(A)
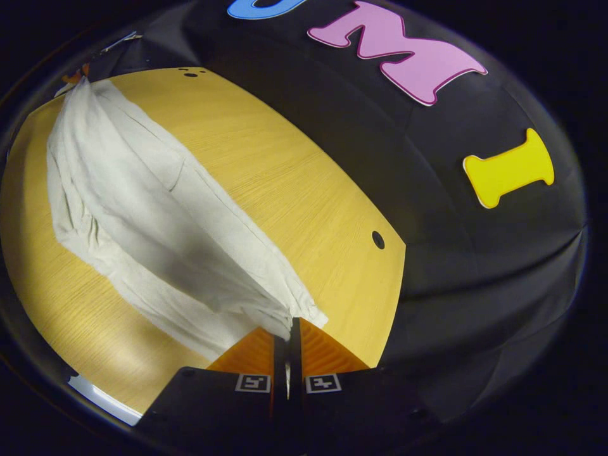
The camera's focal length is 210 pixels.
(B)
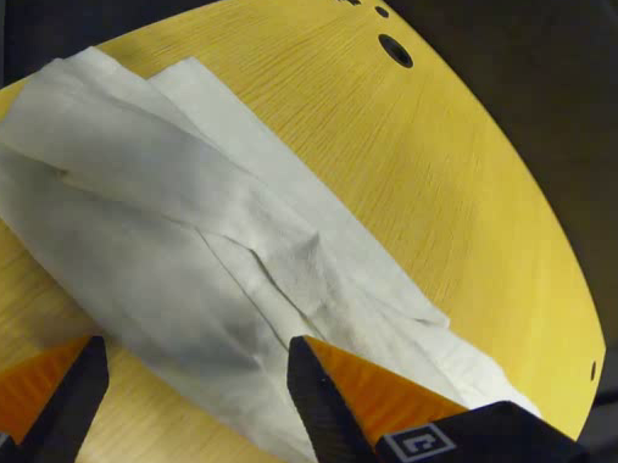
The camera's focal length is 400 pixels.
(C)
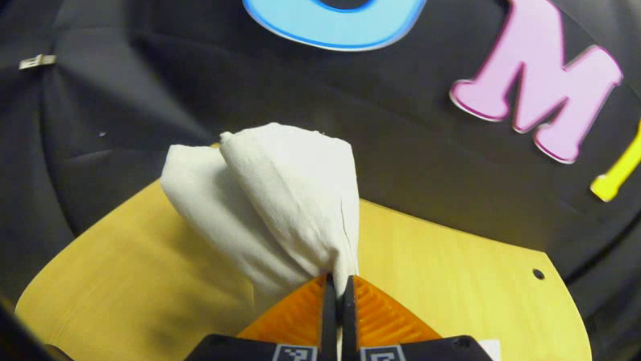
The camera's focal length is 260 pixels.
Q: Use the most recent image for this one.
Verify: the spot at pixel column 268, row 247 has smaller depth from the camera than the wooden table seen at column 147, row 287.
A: yes
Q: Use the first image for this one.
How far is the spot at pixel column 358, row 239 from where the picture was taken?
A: 0.464 metres
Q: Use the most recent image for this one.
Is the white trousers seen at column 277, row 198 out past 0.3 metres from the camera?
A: no
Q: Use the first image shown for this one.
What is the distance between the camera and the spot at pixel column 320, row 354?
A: 0.084 metres
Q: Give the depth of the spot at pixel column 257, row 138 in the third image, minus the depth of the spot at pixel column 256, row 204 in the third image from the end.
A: -0.183 metres
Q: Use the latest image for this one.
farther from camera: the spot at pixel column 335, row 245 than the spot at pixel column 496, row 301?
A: no
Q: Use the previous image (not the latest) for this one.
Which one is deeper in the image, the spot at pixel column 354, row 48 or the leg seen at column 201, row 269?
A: the spot at pixel column 354, row 48
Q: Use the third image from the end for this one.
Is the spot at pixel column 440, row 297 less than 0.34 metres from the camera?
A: no
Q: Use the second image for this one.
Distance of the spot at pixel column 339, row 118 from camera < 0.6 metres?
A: yes
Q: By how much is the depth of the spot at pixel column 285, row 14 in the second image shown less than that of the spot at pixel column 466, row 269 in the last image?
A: 0.169 metres
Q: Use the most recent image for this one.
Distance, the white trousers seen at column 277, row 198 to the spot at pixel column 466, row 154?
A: 0.428 metres
